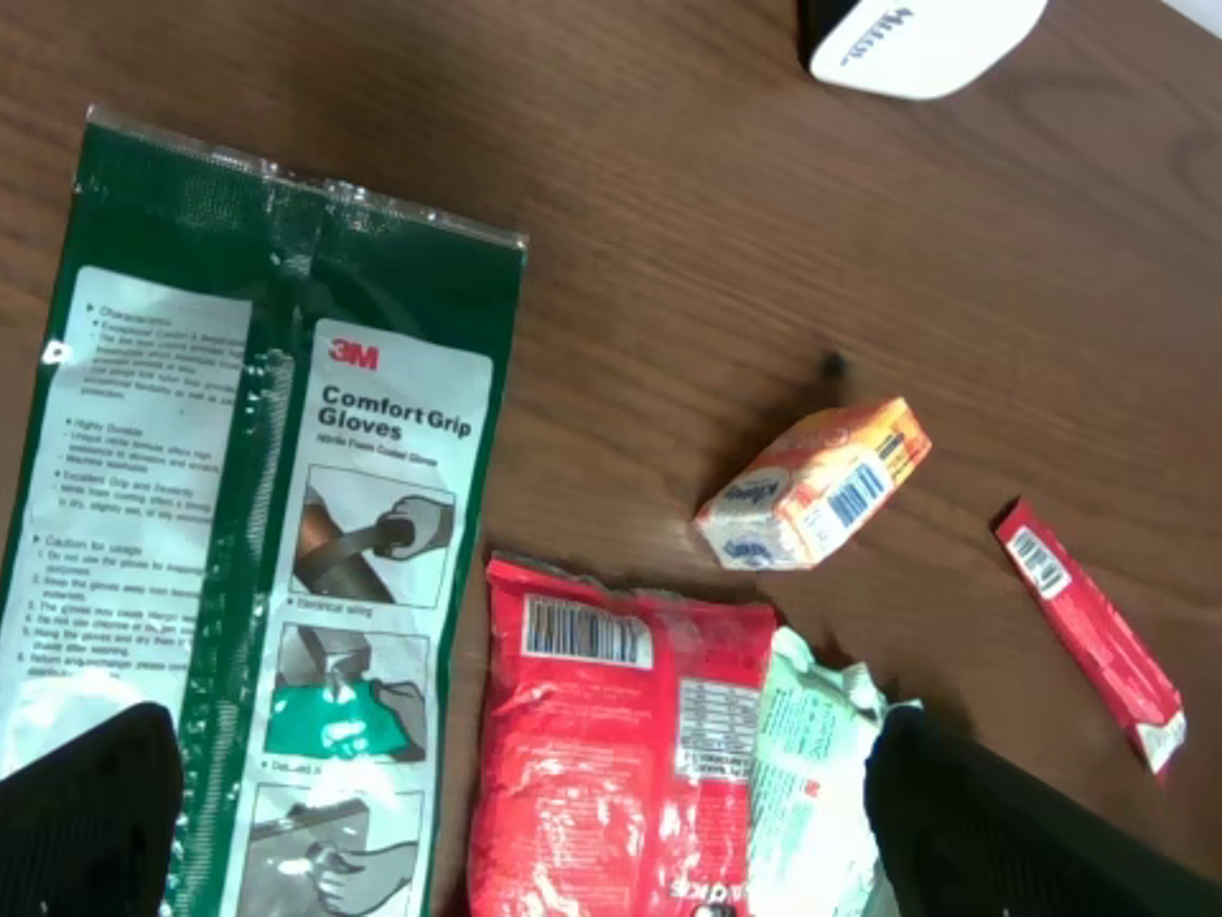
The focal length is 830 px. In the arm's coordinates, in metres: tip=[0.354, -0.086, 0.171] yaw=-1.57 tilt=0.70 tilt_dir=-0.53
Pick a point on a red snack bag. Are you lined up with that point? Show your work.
Red snack bag: pixel (627, 671)
Going straight down, the gripper lands at: (297, 638)
Gap right in the image: about 0.101 m
Gap up in the image: about -0.011 m
Image right, in the arm's axes = (cos(yaw), sin(yaw)) = (cos(-1.57), sin(-1.57)) = (0.001, -1.000)
Image up, in the arm's axes = (-sin(yaw), cos(yaw)) = (1.000, 0.001)
Move = gap right * image right + gap up * image up = 0.101 * (0.001, -1.000) + (-0.011) * (1.000, 0.001) = (-0.011, -0.101) m
Goal = tip + move = (0.354, -0.086) + (-0.011, -0.101) = (0.343, -0.187) m
Length of the move = sqrt((-0.011)^2 + (-0.101)^2) = 0.102 m
Lined up (within 0.02 m)? 0.102 >= 0.02, so no
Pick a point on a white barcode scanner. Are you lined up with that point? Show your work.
White barcode scanner: pixel (905, 49)
Going straight down, the gripper lands at: (297, 638)
Gap right in the image: about 0.228 m
Gap up in the image: about 0.233 m
Image right, in the arm's axes = (cos(yaw), sin(yaw)) = (cos(-1.57), sin(-1.57)) = (0.001, -1.000)
Image up, in the arm's axes = (-sin(yaw), cos(yaw)) = (1.000, 0.001)
Move = gap right * image right + gap up * image up = 0.228 * (0.001, -1.000) + 0.233 * (1.000, 0.001) = (0.233, -0.228) m
Goal = tip + move = (0.354, -0.086) + (0.233, -0.228) = (0.587, -0.314) m
Length of the move = sqrt(0.233^2 + (-0.228)^2) = 0.326 m
Lined up (within 0.02 m)? 0.326 >= 0.02, so no
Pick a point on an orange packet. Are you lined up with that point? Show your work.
Orange packet: pixel (831, 469)
Going straight down, the gripper lands at: (297, 638)
Gap right in the image: about 0.169 m
Gap up in the image: about 0.055 m
Image right, in the arm's axes = (cos(yaw), sin(yaw)) = (cos(-1.57), sin(-1.57)) = (0.001, -1.000)
Image up, in the arm's axes = (-sin(yaw), cos(yaw)) = (1.000, 0.001)
Move = gap right * image right + gap up * image up = 0.169 * (0.001, -1.000) + 0.055 * (1.000, 0.001) = (0.055, -0.169) m
Goal = tip + move = (0.354, -0.086) + (0.055, -0.169) = (0.409, -0.255) m
Length of the move = sqrt(0.055^2 + (-0.169)^2) = 0.178 m
Lined up (within 0.02 m)? 0.178 >= 0.02, so no
